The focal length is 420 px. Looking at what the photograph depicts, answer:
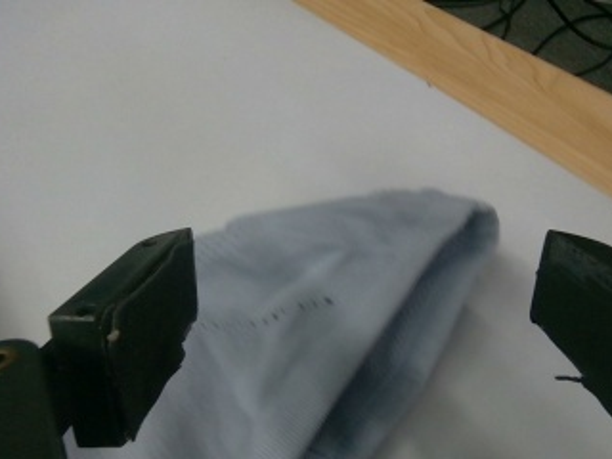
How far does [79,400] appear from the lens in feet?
0.214

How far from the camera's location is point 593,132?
10.40 inches

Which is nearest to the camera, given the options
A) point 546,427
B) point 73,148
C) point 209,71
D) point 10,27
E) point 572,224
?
point 546,427

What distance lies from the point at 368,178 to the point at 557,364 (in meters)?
0.132

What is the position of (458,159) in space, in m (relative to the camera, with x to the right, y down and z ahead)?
(0.089, -0.041, 0.240)

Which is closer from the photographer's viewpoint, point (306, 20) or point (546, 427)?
point (546, 427)

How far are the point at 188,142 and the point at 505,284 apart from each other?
0.206 m

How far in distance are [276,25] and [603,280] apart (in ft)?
1.054

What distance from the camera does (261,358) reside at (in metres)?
0.168

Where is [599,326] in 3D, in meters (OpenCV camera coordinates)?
(0.054, 0.018, 0.074)

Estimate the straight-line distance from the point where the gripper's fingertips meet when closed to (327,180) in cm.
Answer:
13.6

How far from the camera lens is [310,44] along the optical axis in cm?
31.4

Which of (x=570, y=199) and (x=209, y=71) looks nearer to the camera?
(x=570, y=199)

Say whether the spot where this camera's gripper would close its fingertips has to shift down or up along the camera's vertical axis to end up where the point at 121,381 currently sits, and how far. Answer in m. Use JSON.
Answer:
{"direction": "down", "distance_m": 0.017}

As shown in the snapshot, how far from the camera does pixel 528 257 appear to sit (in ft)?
0.666

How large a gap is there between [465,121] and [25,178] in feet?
0.924

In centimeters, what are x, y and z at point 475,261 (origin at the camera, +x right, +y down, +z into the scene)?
(7.7, 1.4, 18.6)

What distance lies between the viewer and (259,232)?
0.207 metres

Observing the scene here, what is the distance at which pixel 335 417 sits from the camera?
0.165 m

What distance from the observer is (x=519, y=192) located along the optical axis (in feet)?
0.735

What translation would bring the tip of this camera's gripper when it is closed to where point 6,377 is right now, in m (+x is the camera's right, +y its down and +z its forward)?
(-0.054, 0.014, -0.054)

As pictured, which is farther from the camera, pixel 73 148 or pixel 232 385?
pixel 73 148

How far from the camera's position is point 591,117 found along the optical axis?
27.1 cm

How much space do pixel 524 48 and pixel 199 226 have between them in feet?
4.486

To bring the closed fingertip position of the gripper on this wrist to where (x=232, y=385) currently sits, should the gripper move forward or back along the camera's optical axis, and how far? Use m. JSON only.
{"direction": "forward", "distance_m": 0.056}

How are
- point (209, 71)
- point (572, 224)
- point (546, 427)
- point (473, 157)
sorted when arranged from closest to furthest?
point (546, 427), point (572, 224), point (473, 157), point (209, 71)

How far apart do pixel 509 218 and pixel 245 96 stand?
0.189 m
